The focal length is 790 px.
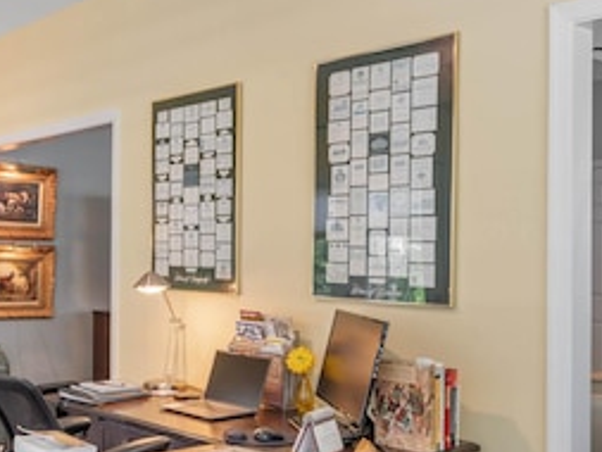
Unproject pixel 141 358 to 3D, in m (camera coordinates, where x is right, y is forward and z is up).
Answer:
(-0.83, 3.99, -0.69)

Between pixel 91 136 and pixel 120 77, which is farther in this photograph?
pixel 91 136

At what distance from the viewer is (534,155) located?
8.77ft

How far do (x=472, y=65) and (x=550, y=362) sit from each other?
1009 millimetres

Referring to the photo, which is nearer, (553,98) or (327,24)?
(553,98)

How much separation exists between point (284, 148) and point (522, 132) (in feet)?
3.30

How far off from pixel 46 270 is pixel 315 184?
12.7ft

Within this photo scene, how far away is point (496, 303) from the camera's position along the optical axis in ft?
8.96

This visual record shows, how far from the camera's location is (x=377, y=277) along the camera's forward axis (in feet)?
9.91

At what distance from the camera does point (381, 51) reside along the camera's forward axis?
305 centimetres

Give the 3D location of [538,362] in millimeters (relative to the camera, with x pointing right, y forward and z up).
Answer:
(725, 2620, -435)

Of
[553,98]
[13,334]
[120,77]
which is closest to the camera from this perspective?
[553,98]

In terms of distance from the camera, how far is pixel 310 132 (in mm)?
3266

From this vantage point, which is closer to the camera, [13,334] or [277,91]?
[277,91]

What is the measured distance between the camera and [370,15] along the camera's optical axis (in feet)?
10.2

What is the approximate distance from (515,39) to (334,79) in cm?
70

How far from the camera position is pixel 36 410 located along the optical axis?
2650mm

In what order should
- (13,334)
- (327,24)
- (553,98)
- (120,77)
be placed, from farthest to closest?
(13,334), (120,77), (327,24), (553,98)

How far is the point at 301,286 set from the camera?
3274 mm

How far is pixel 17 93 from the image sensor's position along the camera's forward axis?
484cm

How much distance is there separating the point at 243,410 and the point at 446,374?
2.70ft

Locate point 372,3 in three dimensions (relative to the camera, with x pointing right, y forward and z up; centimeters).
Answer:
(24, 310, 82)

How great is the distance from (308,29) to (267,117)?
0.39 metres
